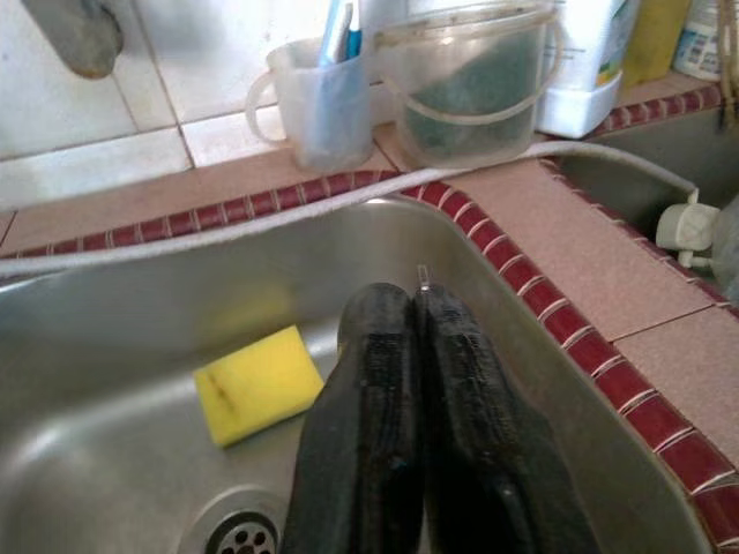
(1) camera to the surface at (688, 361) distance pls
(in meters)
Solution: About 0.206 meters from the camera.
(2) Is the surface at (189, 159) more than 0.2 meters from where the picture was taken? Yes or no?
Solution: Yes.
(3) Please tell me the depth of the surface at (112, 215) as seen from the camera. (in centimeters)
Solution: Around 33.3 centimeters.
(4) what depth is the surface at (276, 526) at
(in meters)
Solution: Somewhere near 0.320 meters.
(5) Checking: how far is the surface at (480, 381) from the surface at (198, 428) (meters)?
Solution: Straight line: 0.364 meters.
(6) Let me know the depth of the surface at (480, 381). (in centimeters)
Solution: Around 6.5 centimeters.
